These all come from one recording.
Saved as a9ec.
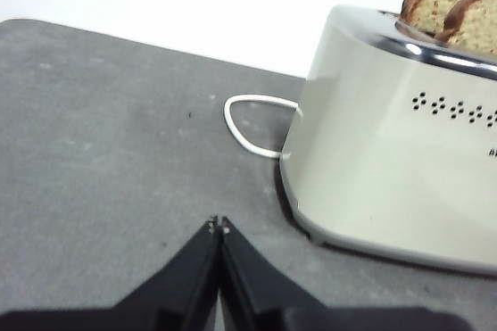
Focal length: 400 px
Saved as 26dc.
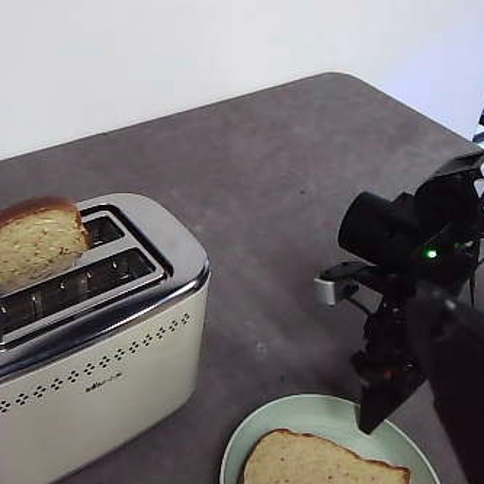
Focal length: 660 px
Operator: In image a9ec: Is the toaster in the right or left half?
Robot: right
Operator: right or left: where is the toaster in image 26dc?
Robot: left
